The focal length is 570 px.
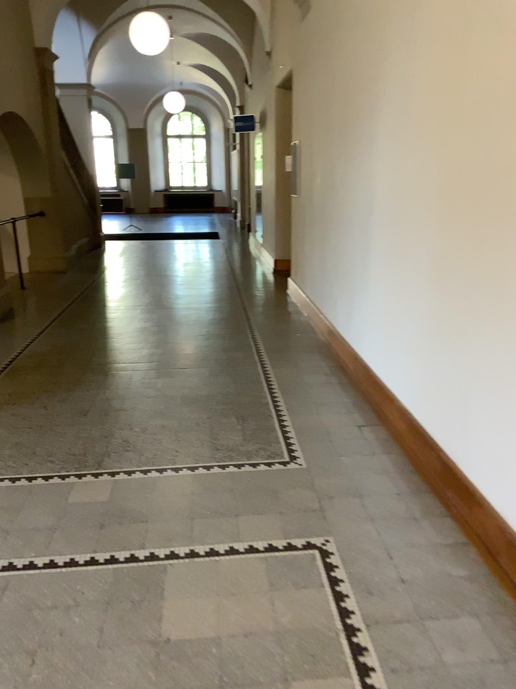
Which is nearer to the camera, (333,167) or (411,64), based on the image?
(411,64)

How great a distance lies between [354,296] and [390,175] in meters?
1.05

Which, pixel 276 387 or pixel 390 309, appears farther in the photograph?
pixel 276 387

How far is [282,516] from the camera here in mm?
2602

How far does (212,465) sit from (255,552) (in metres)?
0.76

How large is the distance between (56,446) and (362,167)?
8.73ft

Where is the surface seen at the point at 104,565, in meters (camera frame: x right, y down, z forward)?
(-0.61, 0.91, 2.28)

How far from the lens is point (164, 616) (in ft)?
6.61

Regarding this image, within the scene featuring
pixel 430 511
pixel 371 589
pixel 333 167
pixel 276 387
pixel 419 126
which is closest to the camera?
pixel 371 589

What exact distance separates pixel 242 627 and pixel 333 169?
3745 mm

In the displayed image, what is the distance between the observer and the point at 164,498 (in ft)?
9.04

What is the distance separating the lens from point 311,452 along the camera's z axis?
126 inches

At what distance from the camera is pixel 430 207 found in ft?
9.15

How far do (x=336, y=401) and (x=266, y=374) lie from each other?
714 mm

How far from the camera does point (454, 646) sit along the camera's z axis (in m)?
1.87

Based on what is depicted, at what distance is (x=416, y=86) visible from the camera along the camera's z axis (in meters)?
2.92

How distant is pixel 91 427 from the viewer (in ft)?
11.5

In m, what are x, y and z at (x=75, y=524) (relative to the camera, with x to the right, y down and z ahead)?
(-0.81, 0.84, 2.56)

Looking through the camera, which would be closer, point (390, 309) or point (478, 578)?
point (478, 578)

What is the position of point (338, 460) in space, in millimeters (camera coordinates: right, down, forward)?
(442, 666, 3092)

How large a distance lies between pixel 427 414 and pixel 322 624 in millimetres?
1267

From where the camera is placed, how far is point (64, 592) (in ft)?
7.01

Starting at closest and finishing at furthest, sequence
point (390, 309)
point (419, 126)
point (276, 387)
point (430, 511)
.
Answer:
point (430, 511) → point (419, 126) → point (390, 309) → point (276, 387)
